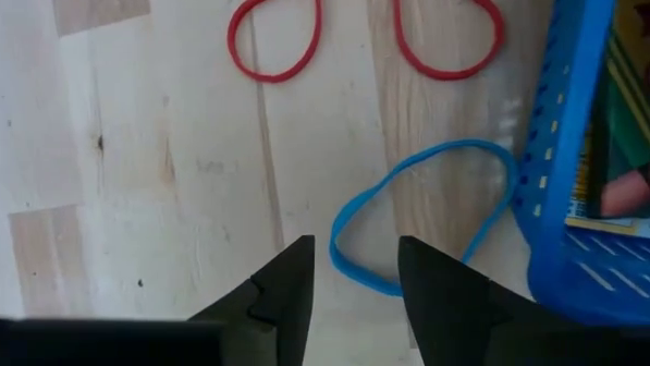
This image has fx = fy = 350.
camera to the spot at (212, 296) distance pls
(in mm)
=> Roughly 146 mm from the viewpoint.
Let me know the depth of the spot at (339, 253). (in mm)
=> Maybe 135 mm.
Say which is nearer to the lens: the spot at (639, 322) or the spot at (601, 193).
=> Pretty sure it's the spot at (639, 322).
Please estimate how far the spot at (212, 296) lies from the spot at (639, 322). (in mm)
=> Close to 135 mm.
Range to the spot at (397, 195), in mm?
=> Somewhere near 130 mm.
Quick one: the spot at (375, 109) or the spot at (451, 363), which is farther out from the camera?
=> The spot at (375, 109), by depth.
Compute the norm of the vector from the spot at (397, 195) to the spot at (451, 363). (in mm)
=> About 67 mm, straight-line.
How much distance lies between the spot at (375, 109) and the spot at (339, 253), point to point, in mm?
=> I get 55 mm.
